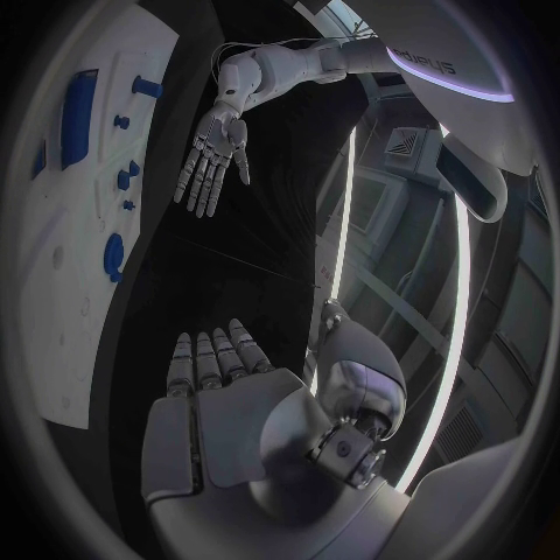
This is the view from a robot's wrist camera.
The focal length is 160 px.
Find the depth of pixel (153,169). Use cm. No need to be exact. 30cm.
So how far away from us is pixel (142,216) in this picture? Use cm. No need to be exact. 34cm.
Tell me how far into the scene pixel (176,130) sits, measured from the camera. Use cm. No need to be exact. 34cm.
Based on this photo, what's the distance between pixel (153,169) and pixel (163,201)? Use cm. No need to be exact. 25cm.
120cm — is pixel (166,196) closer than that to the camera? Yes.
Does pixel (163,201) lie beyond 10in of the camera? Yes.
